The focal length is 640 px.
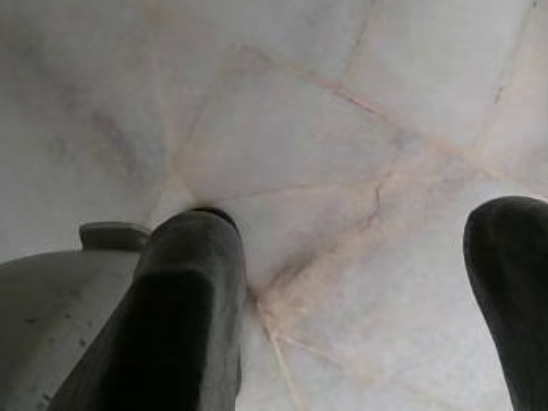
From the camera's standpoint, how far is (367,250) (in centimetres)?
62.5

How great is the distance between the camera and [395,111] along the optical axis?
2.029 ft

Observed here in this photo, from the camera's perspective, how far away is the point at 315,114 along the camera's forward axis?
617 mm

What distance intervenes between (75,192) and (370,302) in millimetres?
306

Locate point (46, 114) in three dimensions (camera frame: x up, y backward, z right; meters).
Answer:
(0.086, -0.607, -0.215)

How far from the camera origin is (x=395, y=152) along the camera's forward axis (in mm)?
621

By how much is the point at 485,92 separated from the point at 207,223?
0.581m

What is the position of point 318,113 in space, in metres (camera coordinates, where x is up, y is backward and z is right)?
(0.089, -0.617, 0.043)

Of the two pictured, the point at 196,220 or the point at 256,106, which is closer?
the point at 196,220

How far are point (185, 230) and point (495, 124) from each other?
1.921 feet

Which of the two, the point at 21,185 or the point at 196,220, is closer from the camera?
the point at 196,220

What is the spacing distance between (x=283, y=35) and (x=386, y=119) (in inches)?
5.01

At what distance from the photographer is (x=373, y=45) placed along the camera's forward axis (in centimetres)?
60.6

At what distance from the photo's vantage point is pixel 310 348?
2.066ft

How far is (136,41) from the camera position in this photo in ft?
1.974

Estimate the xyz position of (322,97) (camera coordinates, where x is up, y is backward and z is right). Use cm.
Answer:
(10.5, -61.6, 4.8)

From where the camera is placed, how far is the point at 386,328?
24.75 inches

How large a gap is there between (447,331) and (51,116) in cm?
43.6

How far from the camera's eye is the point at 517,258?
0.277 feet

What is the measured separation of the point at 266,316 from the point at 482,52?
0.332 meters
